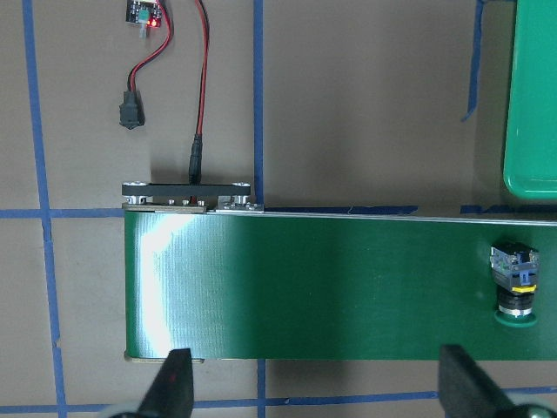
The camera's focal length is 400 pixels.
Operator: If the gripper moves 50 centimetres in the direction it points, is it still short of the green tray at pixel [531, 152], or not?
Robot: nope
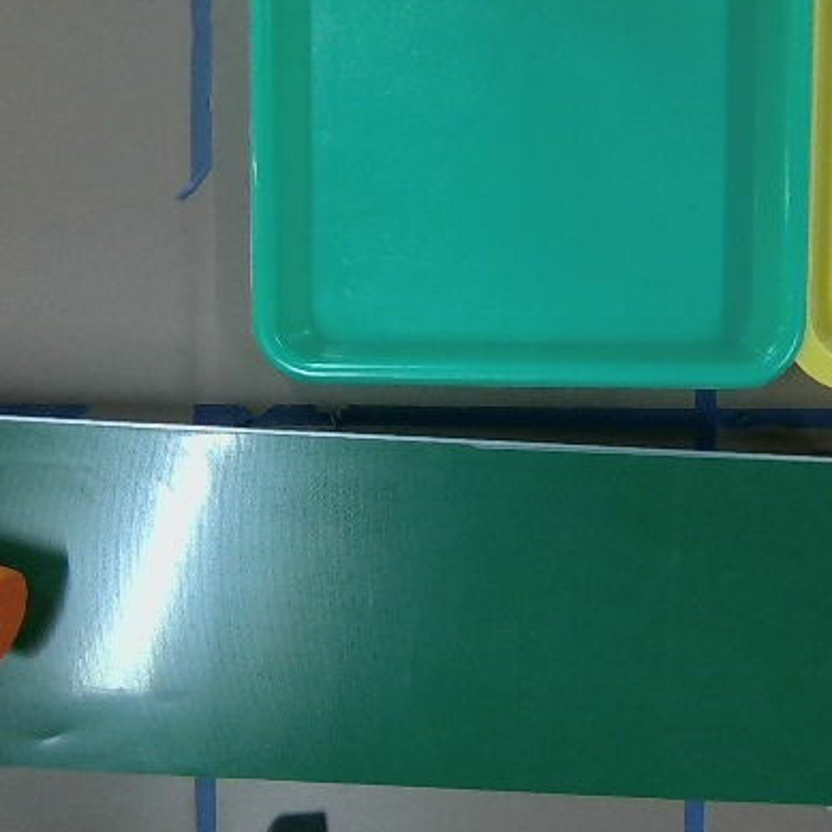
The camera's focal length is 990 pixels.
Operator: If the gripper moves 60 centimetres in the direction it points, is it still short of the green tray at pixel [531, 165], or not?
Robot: nope
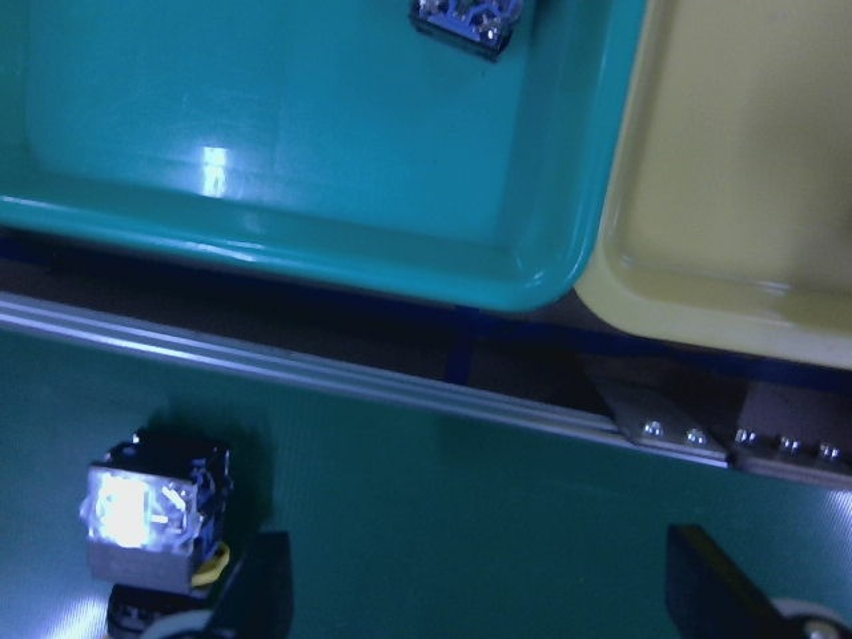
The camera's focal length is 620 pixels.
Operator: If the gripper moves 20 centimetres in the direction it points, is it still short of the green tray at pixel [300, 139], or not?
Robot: nope
